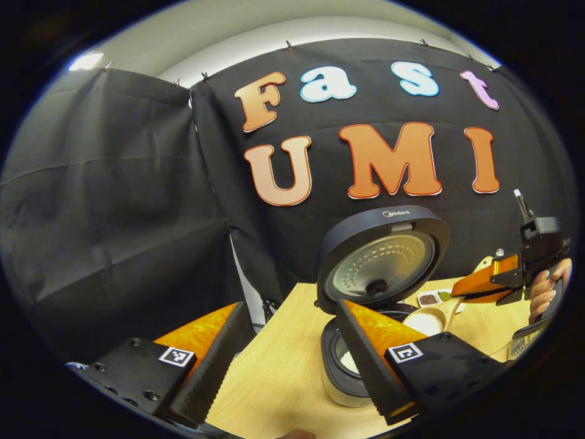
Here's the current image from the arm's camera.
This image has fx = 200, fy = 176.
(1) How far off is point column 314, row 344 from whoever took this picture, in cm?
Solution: 41.7
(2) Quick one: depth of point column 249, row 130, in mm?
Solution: 814
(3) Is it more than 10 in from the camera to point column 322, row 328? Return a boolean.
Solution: true
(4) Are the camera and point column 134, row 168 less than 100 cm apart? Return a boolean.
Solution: true
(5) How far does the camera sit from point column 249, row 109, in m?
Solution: 0.781
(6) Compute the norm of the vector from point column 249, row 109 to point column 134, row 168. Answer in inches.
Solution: 23.7
